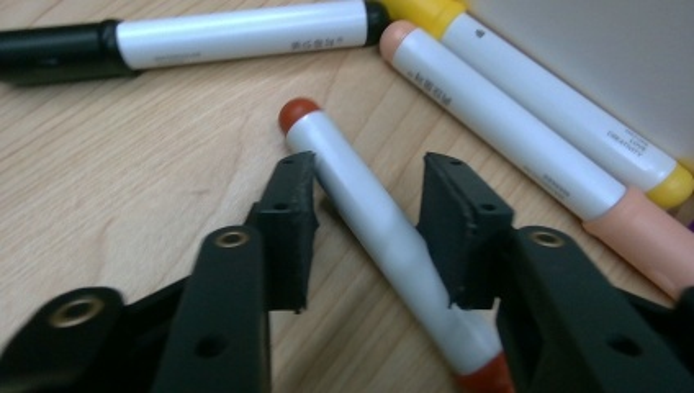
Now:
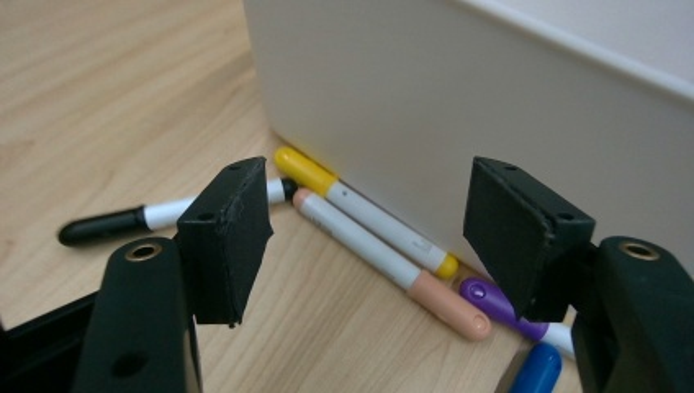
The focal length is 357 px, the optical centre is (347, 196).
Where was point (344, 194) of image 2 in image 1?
[479, 34]
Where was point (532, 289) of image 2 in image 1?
on the gripper
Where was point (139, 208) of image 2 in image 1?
[106, 25]
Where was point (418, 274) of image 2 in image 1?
[620, 195]
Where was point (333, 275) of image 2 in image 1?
hidden
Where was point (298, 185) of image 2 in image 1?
[392, 16]
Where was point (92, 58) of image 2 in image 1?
out of view
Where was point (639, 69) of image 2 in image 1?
moved
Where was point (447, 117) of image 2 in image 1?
out of view
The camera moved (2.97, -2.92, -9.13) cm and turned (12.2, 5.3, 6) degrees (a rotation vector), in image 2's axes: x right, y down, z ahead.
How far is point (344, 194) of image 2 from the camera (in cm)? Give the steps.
Match in image 1: (479, 34)
Lens distortion: small
Corrected for the turn = (479, 34) rotated by (-12.2, -5.3, -6) degrees = (423, 112)
Disparity in y = 112 − 194 = -82 px
Pixels from centre = 112 − 196 = -84 px
Depth = (focal length × move down − pixels from centre × move ahead) ÷ disparity = (357 × (-2.92) − (-84) × (-9.13)) ÷ (-82) = (-1042.44 − 766.92) ÷ (-82) = -1809.36 ÷ (-82) = 22.1 cm
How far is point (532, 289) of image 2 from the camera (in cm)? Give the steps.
Match in image 1: it moves with the camera, so can't triangulate
Estimated depth ≈ 7.9 cm
